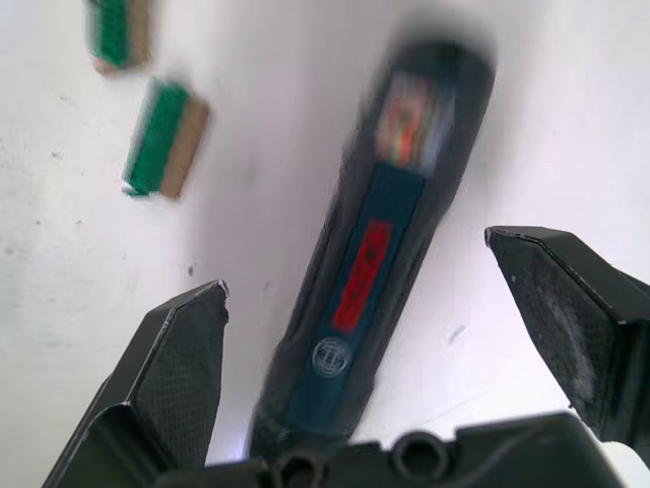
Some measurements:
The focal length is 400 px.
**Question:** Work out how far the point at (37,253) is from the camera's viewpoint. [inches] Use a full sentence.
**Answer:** Along the camera's viewing axis, the point at (37,253) is 6.8 inches out.

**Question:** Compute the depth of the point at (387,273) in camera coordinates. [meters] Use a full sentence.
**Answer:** From the lens, the point at (387,273) is about 0.120 meters away.

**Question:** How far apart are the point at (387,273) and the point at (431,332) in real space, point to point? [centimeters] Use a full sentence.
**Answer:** The direct distance between the point at (387,273) and the point at (431,332) works out to 3.3 centimeters.

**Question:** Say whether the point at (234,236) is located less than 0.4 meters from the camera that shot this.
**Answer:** yes

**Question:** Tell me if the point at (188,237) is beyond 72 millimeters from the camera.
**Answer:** yes

